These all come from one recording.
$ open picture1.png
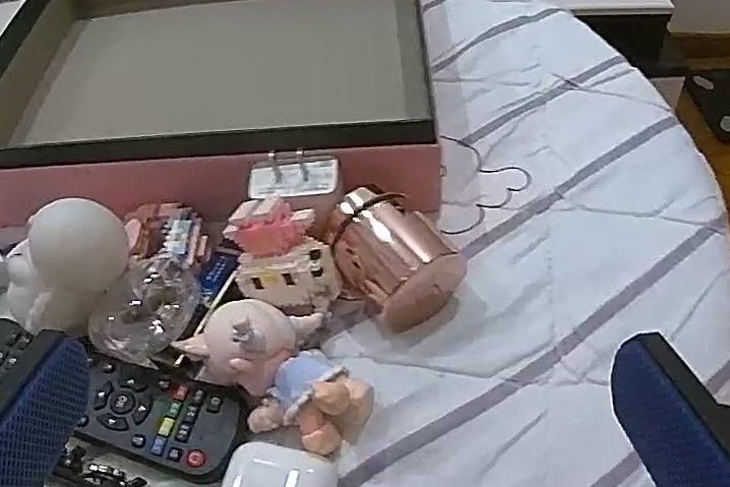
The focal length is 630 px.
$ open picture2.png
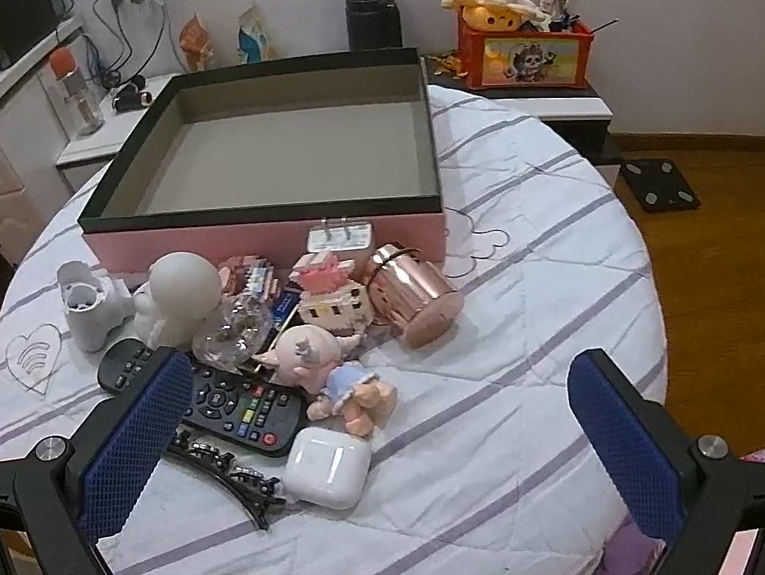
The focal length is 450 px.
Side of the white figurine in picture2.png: left.
